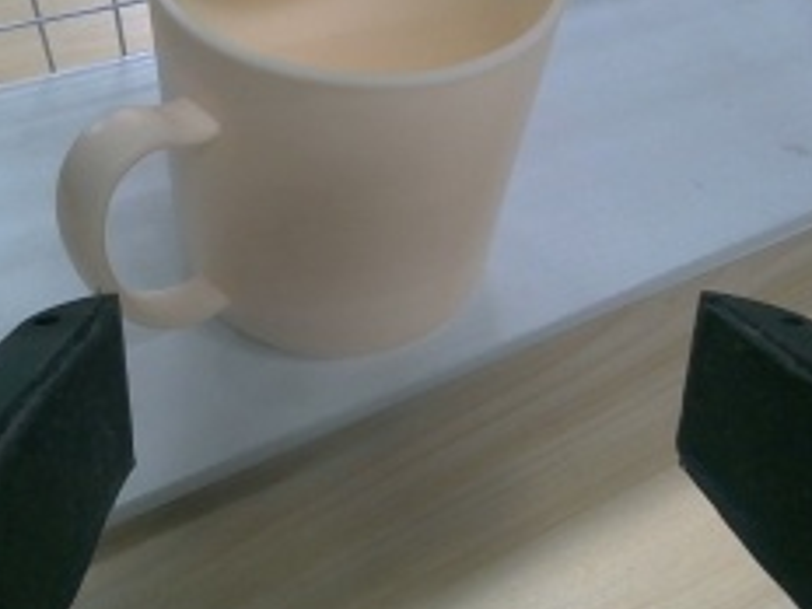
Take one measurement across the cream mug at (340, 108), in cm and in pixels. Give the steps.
Real size ≈ 7.5 cm
Endpoints: (154, 50), (512, 162)
Apparent size = √((512 − 154)² + (162 − 50)²) = 375 px
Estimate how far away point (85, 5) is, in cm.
30.2
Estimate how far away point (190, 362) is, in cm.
19.5
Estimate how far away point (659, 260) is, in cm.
22.7
